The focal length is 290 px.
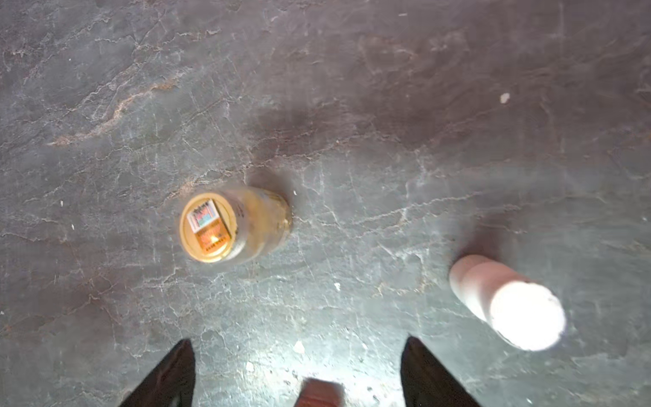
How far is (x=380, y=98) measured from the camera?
238 mm

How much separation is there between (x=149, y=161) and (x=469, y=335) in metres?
0.310

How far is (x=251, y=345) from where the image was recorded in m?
0.250

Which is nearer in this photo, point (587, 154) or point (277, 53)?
point (587, 154)

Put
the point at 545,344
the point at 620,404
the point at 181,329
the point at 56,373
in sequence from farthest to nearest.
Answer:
the point at 56,373
the point at 181,329
the point at 620,404
the point at 545,344

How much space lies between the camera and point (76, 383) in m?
0.277

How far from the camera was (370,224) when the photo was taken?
0.238 metres

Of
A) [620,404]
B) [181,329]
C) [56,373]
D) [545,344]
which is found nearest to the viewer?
[545,344]

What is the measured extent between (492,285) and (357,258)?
97mm

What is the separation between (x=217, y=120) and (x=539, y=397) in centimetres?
31.9

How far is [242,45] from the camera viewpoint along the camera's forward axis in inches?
10.08

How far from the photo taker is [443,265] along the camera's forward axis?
229 mm

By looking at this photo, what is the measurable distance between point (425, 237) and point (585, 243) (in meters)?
0.100

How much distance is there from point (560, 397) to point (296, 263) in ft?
0.655

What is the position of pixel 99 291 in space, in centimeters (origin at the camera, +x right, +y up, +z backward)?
(-23.3, -8.5, -27.5)

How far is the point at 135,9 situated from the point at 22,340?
0.362m

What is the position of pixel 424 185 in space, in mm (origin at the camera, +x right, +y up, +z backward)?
(75, 13, -232)

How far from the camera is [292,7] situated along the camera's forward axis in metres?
0.250

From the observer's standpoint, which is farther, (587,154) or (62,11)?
(62,11)

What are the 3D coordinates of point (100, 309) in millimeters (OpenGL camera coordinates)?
(-230, -102, -274)

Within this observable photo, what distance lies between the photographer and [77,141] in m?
0.283

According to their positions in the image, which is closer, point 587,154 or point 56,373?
point 587,154

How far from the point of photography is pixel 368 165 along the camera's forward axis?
0.238 m
